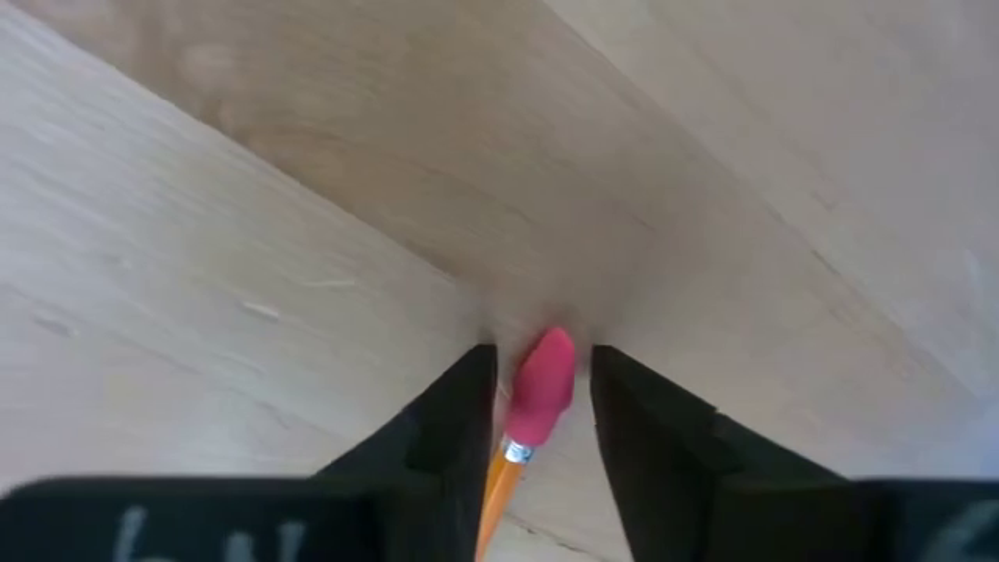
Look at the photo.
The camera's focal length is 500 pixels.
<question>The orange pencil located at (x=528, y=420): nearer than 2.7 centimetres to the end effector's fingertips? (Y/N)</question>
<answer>Y</answer>
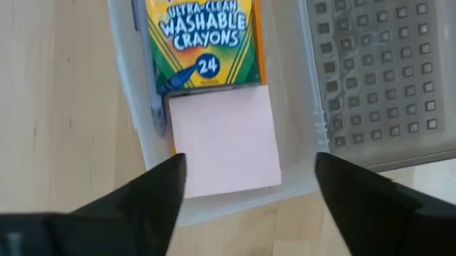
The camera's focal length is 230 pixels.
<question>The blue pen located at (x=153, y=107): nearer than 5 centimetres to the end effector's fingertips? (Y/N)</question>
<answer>N</answer>
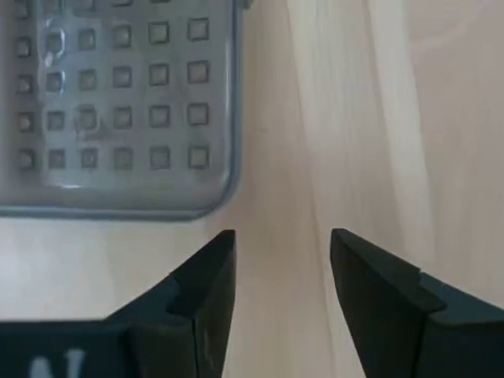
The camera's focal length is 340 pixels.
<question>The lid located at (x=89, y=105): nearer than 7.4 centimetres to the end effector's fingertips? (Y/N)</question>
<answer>N</answer>
